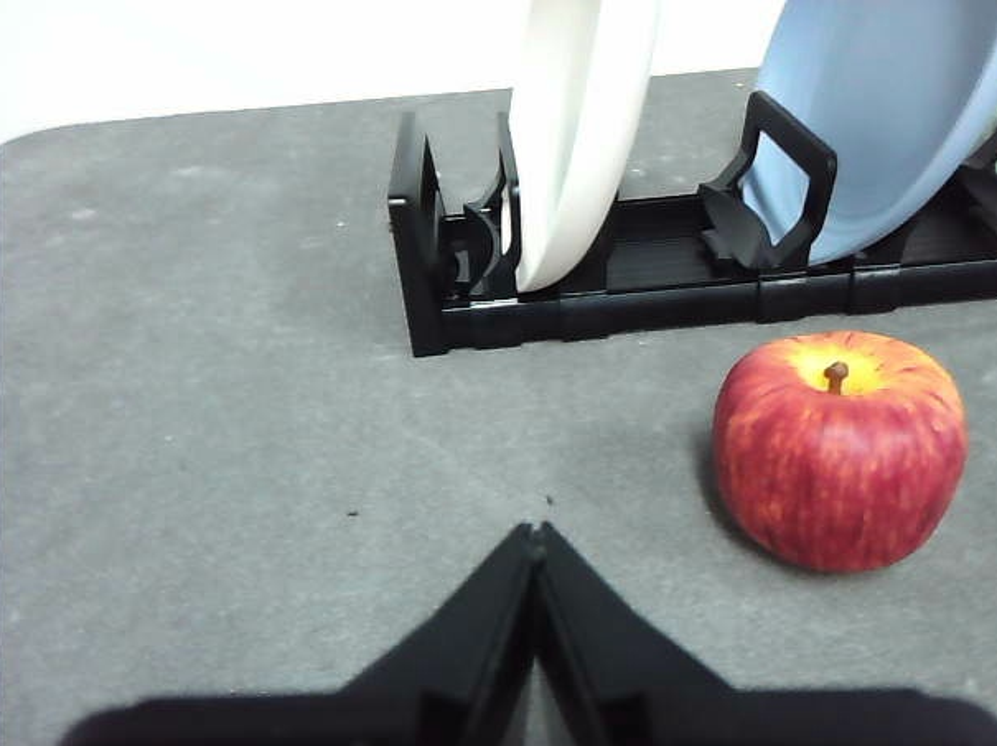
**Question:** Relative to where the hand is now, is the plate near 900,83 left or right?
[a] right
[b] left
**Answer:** [a]

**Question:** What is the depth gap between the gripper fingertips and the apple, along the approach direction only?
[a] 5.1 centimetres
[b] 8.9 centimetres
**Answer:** [b]

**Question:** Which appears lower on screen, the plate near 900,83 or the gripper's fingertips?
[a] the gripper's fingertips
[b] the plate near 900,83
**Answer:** [a]

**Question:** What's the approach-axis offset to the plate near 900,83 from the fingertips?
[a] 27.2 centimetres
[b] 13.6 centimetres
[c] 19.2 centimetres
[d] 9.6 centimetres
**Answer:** [a]

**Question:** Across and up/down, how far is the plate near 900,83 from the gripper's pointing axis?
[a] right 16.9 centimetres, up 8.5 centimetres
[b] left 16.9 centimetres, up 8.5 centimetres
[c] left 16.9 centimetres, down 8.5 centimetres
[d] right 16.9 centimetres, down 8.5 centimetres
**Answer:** [a]

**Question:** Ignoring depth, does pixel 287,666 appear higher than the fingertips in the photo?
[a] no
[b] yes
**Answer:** [a]

